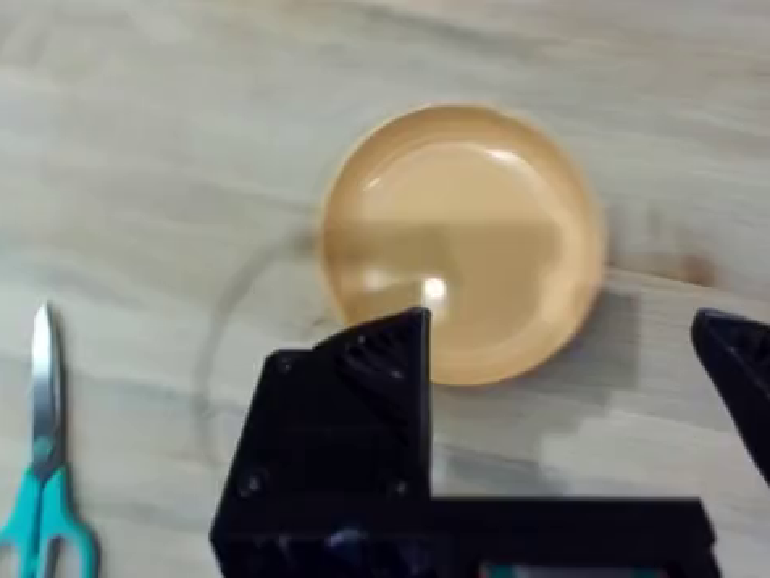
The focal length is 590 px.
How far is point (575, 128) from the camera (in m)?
0.391
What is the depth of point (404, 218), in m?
0.387
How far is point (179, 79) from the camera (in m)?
0.386
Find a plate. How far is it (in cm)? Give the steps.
Location: (464, 231)
Opposite edges: (344, 162), (582, 320)
Span in the image = √((582 - 344)² + (320 - 162)²) = 286 px
Real span ≈ 18.8 cm
Distance = focal length × real span / span in the image = 590 × 18.8 / 286 = 38.8 cm
